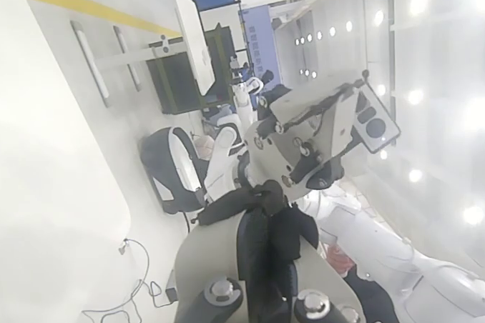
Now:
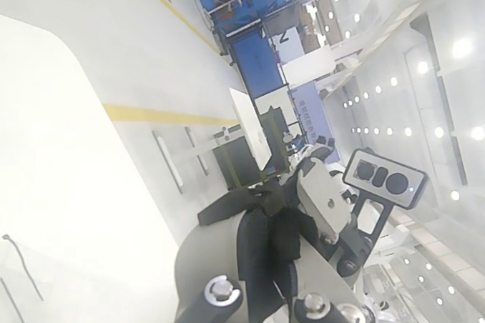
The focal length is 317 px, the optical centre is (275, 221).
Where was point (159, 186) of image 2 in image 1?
[79, 93]
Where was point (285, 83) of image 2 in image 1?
[236, 0]
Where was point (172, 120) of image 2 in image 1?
[98, 13]
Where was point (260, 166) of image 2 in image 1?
[202, 91]
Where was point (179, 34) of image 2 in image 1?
out of view
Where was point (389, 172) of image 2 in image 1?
moved
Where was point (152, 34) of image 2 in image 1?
out of view
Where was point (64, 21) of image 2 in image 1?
out of view
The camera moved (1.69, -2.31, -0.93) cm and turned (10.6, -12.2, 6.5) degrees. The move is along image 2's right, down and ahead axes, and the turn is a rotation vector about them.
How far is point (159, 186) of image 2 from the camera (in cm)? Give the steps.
In image 1: (79, 93)
Lens distortion: small
Without the rotation = (79, 93) rotated by (-10.6, 12.2, -6.5) degrees = (161, 182)
Disparity in y = 182 - 186 = -4 px, too small to triangulate
Depth ~ 206.5 cm
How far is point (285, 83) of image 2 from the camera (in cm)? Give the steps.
In image 1: (236, 0)
Lens distortion: small
Without the rotation = (236, 0) rotated by (-10.6, 12.2, -6.5) degrees = (285, 81)
Disparity in y = 81 - 83 = -2 px, too small to triangulate
Depth ~ 610.4 cm
